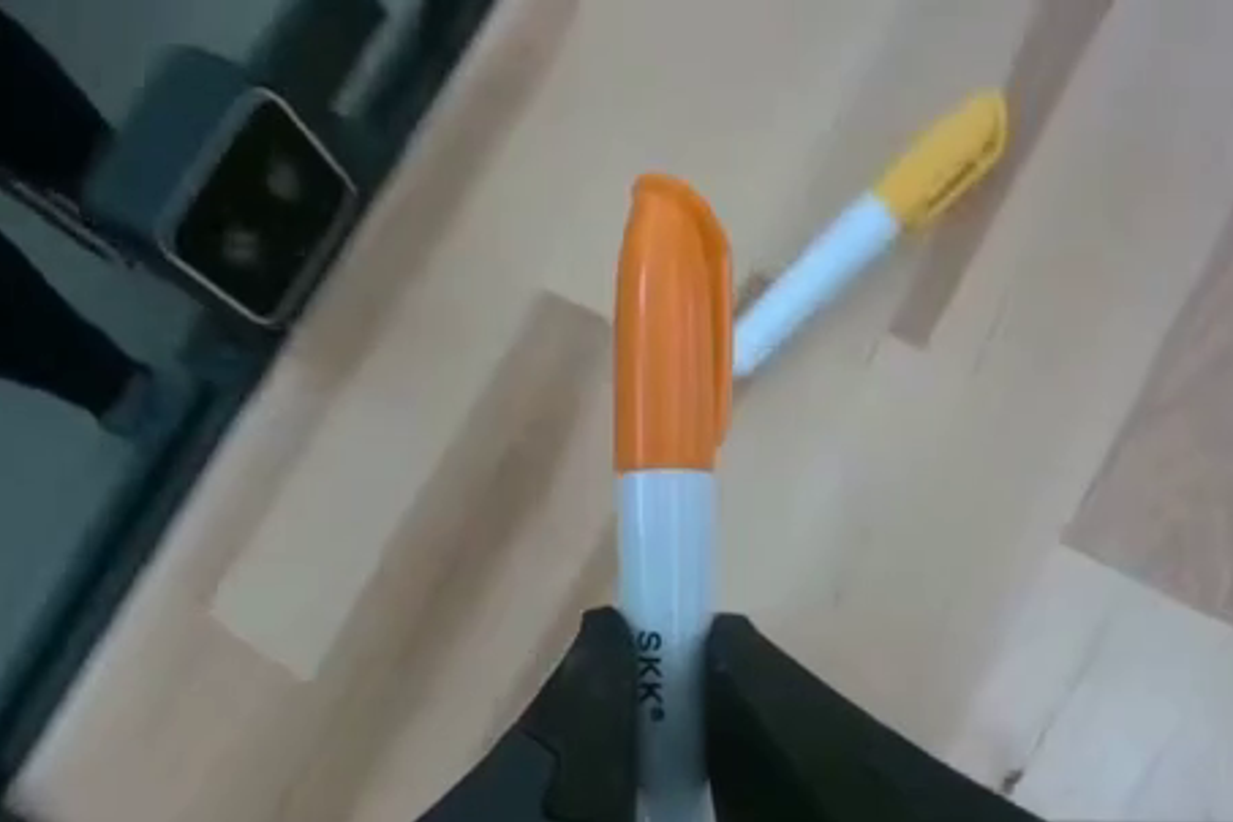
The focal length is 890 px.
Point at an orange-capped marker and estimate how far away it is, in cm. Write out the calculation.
Pixel: (673, 270)
Edge pixels: (619, 544), (711, 544)
Size in the image = 711 - 619 = 92 px
True size ≈ 1.1 cm
Distance from the camera = focal length × true size / size in the image = 890 × 1.1 / 92 = 10.6 cm
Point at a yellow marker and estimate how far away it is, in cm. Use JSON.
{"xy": [945, 164], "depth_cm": 19.6}
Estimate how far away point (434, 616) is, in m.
0.207
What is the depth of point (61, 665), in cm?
22.2
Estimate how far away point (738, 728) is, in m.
0.083
